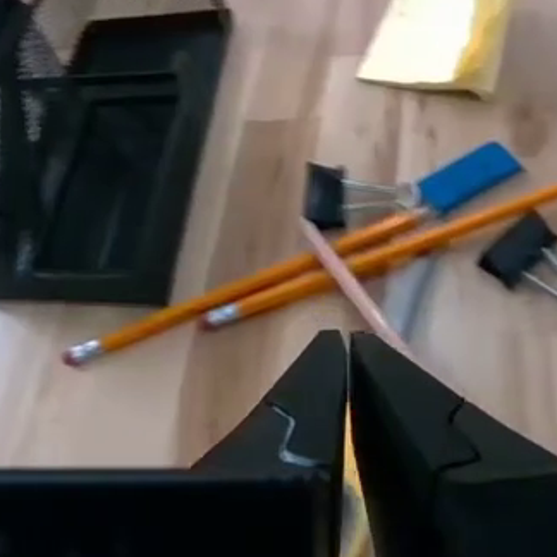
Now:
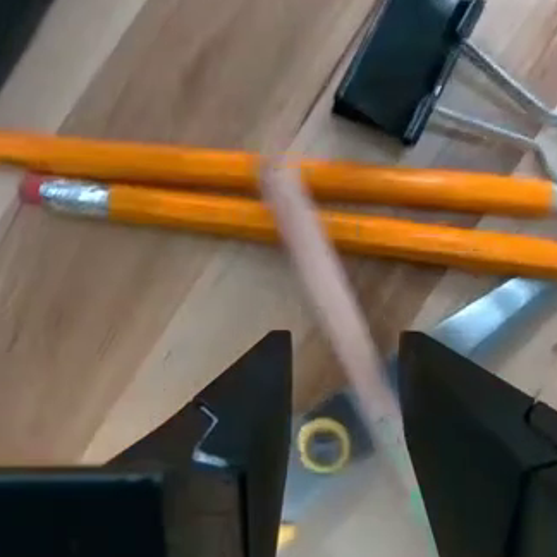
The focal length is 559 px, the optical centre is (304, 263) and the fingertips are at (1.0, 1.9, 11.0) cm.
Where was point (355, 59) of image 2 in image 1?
[307, 204]
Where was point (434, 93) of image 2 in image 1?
[343, 203]
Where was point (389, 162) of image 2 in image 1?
[341, 237]
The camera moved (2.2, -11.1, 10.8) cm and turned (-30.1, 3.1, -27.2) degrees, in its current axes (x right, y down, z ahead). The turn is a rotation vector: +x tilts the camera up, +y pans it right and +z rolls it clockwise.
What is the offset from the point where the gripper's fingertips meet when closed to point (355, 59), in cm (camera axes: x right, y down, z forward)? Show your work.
Match in image 1: (307, 204)
Lens distortion: small
Corrected for the turn = (307, 204) rotated by (30.1, -3.1, 27.2) degrees = (387, -128)
Shift in y = -128 - 59 = -187 px
Pixels from centre = -128 - 263 = -391 px
Depth = (focal length * move down - pixels from centre * move ahead) / shift = (559 * (-11.1) - (-391) * 10.8) / (-187) = (-6204.9 - (-4222.8)) / (-187) = -1982.1 / (-187) = 10.6 cm
Right of the camera = (x - centre x) * depth / focal length = (355 - 304) * 10.6 / 559 = 1.0 cm
Down from the camera = (y - centre y) * depth / focal length = (59 - 263) * 10.6 / 559 = -3.9 cm
Offset = (right, down, depth) - fingertips = (1.0, -3.9, 10.6) - (1.0, 1.9, 11.0) = (0.0, -5.8, -0.4) cm
Between the fingers? no
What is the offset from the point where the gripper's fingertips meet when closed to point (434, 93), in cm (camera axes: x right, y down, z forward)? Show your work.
Match in image 1: (343, 203)
Lens distortion: small
Corrected for the turn = (343, 203) rotated by (30.1, -3.1, 27.2) degrees = (426, -106)
Shift in y = -106 - 93 = -199 px
Pixels from centre = -106 - 263 = -369 px
Depth = (focal length * move down - pixels from centre * move ahead) / shift = (559 * (-11.1) - (-369) * 10.8) / (-199) = (-6204.9 - (-3985.2)) / (-199) = -2219.7 / (-199) = 11.2 cm
Right of the camera = (x - centre x) * depth / focal length = (434 - 304) * 11.2 / 559 = 2.6 cm
Down from the camera = (y - centre y) * depth / focal length = (93 - 263) * 11.2 / 559 = -3.4 cm
Offset = (right, down, depth) - fingertips = (2.6, -3.4, 11.2) - (1.0, 1.9, 11.0) = (1.6, -5.3, 0.2) cm
Between the fingers? no
